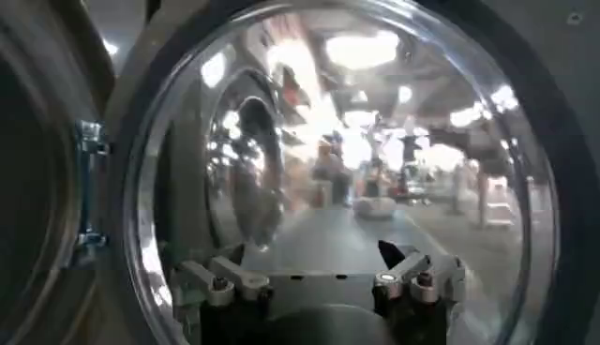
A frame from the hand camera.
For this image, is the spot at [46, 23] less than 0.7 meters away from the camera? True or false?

true

